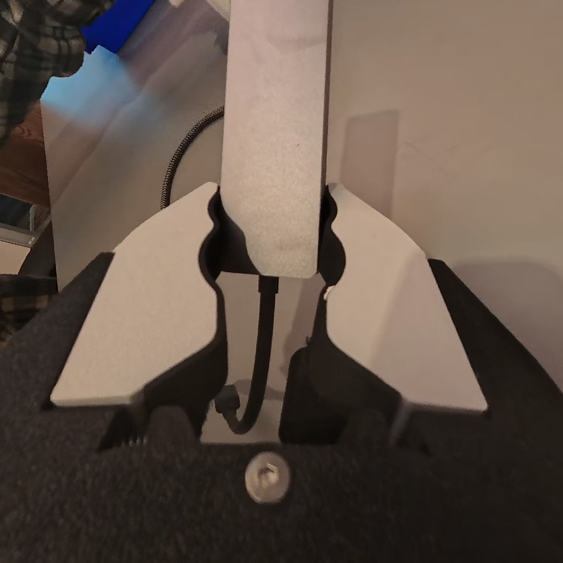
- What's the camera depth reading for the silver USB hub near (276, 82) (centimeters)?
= 10.6
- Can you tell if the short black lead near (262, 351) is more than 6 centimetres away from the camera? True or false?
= True
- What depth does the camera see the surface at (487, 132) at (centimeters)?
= 18.3
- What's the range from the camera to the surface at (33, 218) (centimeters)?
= 256.2
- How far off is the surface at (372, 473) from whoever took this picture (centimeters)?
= 5.5
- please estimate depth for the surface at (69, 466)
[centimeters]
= 5.7
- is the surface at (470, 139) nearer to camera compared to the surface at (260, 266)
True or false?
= False
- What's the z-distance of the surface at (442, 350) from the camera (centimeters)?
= 7.5
